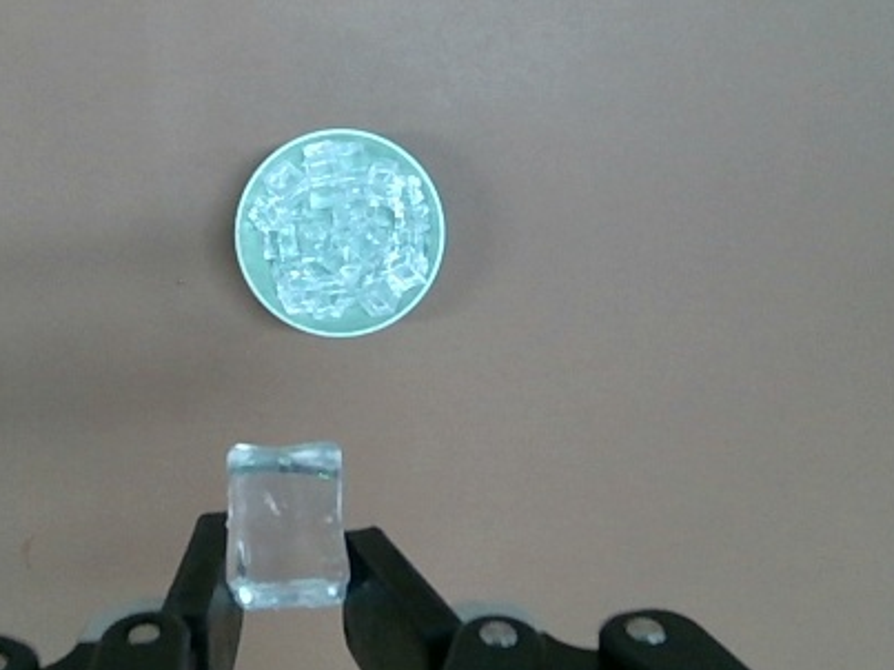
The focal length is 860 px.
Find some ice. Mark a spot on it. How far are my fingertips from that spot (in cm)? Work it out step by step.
Where the fingertips would meet: pixel (299, 560), depth ≈ 16.4 cm
Ice: pixel (289, 560), depth ≈ 14.1 cm
Forward = object depth - fingertip depth = 14.1 - 16.4 = -2.3 cm
Right of the fingertips ≈ 0.0 cm
Down from the fingertips ≈ -0.8 cm
Distance = √(forward² + right² + down²) = √((-2.3)² + 0.0² + (-0.8)²) = 2.4 cm
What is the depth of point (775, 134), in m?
0.609
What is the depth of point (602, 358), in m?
0.627
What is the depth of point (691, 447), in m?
0.640
